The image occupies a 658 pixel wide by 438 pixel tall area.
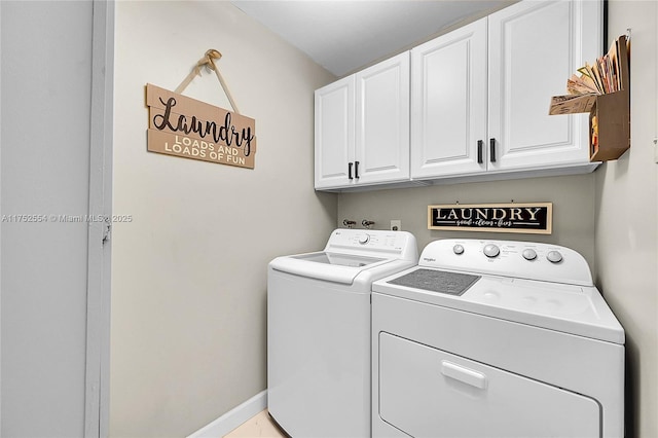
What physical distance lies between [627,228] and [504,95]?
84 cm

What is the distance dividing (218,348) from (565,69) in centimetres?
222

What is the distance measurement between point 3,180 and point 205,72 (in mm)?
1449

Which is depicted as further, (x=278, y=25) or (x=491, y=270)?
(x=278, y=25)

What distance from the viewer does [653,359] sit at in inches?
26.1

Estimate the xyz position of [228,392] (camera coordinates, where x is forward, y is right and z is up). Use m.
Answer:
(1.64, -0.59, -1.03)

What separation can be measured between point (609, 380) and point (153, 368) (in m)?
1.74

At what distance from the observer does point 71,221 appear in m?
0.40

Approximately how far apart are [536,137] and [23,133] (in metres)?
1.68

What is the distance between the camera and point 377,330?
3.99 ft

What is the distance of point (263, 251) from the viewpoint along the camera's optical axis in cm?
184

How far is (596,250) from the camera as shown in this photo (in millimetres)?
1355

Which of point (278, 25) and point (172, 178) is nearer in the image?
point (172, 178)

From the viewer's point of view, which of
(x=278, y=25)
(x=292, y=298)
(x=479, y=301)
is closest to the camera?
(x=479, y=301)

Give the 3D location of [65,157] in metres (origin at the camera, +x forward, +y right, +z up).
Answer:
(0.39, -0.38, 0.09)

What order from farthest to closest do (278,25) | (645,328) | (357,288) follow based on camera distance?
1. (278,25)
2. (357,288)
3. (645,328)

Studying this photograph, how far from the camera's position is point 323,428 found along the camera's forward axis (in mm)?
1362

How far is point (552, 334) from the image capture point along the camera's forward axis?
85 centimetres

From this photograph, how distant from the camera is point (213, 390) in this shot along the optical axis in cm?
157

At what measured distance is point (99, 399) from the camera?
0.43 m

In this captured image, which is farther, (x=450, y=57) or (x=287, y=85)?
(x=287, y=85)

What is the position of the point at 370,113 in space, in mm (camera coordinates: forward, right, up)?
(1870, 281, 711)

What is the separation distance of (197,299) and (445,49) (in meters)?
1.95
